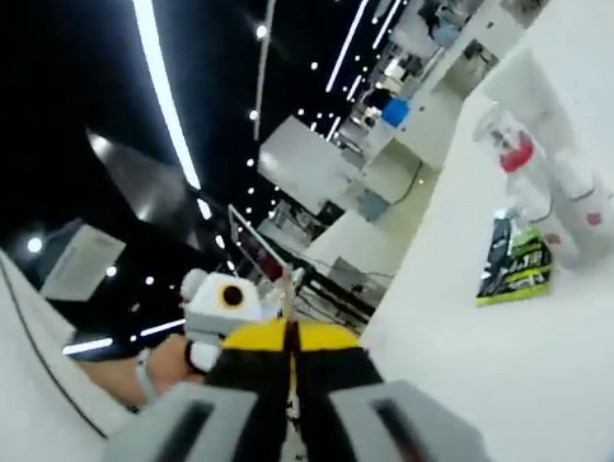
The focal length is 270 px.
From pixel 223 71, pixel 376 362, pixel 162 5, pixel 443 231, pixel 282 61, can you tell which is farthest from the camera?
pixel 282 61

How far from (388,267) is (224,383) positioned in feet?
7.06

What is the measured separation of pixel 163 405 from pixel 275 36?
12.663 ft

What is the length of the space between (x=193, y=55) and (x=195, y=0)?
631 millimetres

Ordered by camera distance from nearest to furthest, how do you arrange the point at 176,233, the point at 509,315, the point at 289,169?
1. the point at 509,315
2. the point at 176,233
3. the point at 289,169

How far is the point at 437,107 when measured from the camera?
2.12 m

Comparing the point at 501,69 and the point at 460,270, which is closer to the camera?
the point at 460,270

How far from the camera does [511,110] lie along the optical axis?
1.428 feet

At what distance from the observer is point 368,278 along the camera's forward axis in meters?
2.11

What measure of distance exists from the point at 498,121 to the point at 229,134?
401.3 centimetres

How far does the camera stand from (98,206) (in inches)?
88.06

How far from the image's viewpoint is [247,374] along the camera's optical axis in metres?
0.08

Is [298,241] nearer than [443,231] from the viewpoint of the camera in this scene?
No

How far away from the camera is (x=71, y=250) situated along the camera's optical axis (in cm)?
175.0

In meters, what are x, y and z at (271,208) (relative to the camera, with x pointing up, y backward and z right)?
(0.450, -5.225, -0.702)

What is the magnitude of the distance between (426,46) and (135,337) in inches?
307.86

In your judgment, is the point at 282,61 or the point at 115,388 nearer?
the point at 115,388

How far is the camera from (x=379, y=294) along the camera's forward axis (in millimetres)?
2137

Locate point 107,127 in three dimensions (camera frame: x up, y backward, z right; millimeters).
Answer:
(899, -1807, -1840)

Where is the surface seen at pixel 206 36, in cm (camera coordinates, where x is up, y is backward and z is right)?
(194.7, -202.1, -101.0)

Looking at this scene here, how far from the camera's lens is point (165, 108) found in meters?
1.88

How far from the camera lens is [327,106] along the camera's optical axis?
498.9cm

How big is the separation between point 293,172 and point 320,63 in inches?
84.38
